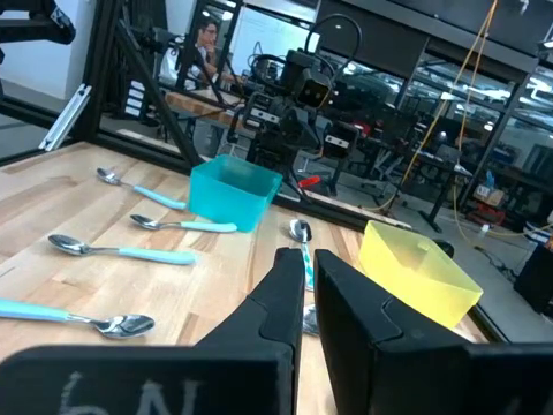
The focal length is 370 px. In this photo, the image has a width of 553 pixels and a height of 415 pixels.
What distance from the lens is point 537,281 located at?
10.470ft

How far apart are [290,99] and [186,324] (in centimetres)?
38.4

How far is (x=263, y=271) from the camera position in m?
0.495

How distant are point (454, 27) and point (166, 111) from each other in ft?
14.691

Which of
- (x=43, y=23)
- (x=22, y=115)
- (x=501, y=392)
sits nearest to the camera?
(x=501, y=392)

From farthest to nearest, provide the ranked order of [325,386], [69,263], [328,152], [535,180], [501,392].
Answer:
[535,180]
[328,152]
[69,263]
[325,386]
[501,392]

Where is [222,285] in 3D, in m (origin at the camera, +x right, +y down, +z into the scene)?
(-0.062, 0.090, 0.435)

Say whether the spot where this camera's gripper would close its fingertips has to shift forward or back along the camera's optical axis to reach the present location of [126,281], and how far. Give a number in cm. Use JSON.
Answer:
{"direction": "forward", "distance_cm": 27.1}

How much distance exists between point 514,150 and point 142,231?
513.5 cm

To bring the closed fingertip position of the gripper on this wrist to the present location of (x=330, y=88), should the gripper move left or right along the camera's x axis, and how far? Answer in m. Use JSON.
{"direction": "right", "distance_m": 0.072}

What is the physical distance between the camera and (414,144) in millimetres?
4206

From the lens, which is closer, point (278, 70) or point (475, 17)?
point (278, 70)

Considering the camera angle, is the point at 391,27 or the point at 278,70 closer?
the point at 278,70

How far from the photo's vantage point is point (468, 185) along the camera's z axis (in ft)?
15.303

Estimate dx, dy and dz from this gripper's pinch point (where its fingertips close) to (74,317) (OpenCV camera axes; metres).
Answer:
(-0.177, 0.072, 0.199)

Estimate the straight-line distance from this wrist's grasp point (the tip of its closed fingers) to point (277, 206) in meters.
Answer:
0.647

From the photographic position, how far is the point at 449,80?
4.295m

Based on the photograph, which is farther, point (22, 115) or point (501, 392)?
point (22, 115)

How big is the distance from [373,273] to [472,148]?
456.3 cm

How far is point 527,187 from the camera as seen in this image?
15.081 feet

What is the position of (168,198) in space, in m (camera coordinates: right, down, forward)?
(-0.168, -0.014, 0.589)

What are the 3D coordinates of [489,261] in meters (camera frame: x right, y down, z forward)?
(2.269, 0.572, 3.969)

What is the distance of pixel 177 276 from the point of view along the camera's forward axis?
0.421 meters

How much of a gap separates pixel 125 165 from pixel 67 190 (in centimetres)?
17.4

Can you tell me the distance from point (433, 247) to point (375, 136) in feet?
12.322

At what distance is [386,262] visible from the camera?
0.542 meters

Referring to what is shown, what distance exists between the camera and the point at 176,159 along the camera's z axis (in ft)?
2.494
